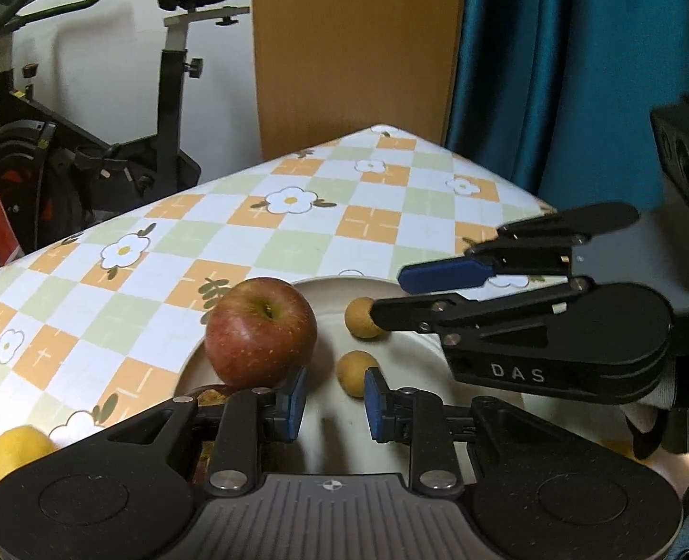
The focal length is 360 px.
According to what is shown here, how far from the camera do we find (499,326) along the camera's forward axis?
0.124 meters

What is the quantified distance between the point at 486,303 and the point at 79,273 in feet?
1.125

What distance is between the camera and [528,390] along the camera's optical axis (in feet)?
0.371

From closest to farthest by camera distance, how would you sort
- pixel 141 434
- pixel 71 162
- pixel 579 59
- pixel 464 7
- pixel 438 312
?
pixel 141 434
pixel 438 312
pixel 579 59
pixel 464 7
pixel 71 162

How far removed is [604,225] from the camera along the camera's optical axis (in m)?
0.141

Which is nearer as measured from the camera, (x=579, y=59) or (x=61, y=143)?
(x=579, y=59)

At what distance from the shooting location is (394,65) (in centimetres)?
47.2

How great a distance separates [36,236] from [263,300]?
118.1 centimetres

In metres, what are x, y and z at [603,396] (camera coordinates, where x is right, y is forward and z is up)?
(0.087, 0.091, -0.038)

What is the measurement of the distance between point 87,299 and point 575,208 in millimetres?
368

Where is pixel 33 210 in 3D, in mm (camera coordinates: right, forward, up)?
(-971, 782, 229)

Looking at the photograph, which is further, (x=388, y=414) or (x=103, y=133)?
(x=103, y=133)

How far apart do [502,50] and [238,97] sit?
84.0 centimetres

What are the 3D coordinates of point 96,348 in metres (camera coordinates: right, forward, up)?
(-0.186, 0.218, -0.050)

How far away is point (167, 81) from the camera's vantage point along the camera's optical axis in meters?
0.682

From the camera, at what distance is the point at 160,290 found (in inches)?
10.40

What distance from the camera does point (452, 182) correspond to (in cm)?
40.3

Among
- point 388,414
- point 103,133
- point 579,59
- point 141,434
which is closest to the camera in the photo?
point 141,434

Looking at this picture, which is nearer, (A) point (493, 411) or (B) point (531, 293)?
(A) point (493, 411)

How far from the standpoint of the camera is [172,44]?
2.046 feet

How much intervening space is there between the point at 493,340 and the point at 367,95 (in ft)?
1.614

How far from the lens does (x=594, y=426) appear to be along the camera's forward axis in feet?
0.599

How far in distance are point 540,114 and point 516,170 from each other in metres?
0.114
